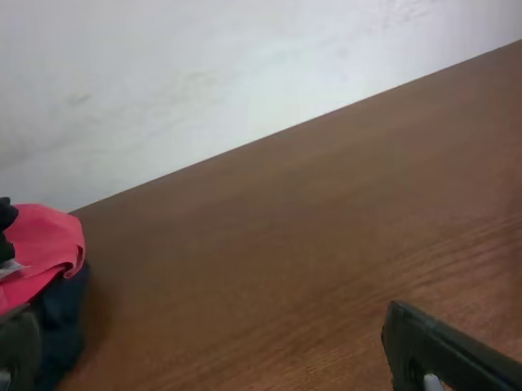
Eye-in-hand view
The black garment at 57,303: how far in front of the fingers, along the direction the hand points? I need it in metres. ~0.162 metres
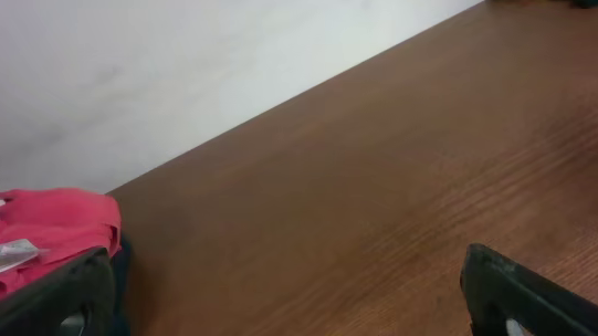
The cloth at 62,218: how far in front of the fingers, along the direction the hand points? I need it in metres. ~0.200 metres
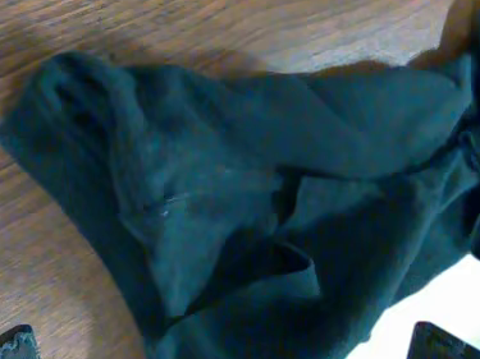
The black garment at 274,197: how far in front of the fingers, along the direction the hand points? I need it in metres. ~0.085 metres
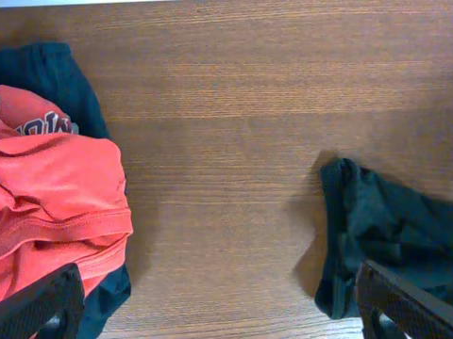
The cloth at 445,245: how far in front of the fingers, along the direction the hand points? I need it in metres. ~0.201 metres
